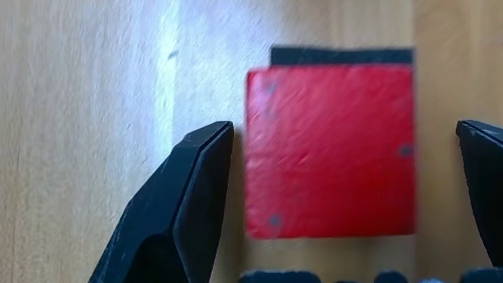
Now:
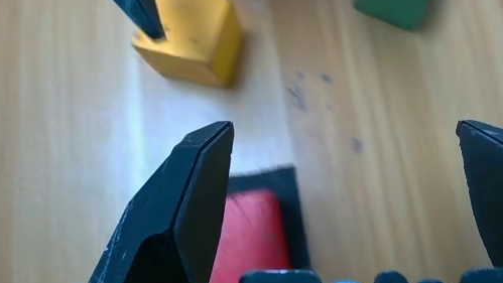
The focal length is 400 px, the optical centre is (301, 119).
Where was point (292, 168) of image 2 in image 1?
[410, 51]
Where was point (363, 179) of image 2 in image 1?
out of view
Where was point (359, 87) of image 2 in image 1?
out of view
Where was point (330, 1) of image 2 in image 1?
out of view
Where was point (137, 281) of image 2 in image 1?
on the gripper
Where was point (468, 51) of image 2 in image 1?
out of view
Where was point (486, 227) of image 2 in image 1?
on the gripper
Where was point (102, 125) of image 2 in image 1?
out of view
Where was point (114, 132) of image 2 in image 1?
out of view
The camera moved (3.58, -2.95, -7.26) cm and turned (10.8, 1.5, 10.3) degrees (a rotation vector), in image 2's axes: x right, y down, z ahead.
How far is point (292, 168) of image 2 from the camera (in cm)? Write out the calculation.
In image 1: (410, 51)
Lens distortion: small
Corrected for the turn = (410, 51) rotated by (-10.8, -1.5, -10.3) degrees = (390, 110)
Disparity in x = 390 - 292 = 98 px
Pixels from centre = 390 - 301 = 89 px
Depth = (focal length * move right - pixels from centre * move ahead) / disparity = (400 * 3.58 - 89 * (-7.26)) / 98 = (1432 - (-646.14)) / 98 = 2078.14 / 98 = 21.2 cm
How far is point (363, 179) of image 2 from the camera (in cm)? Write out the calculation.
In image 1: out of view, so can't triangulate
Depth by eye ~ 21.2 cm
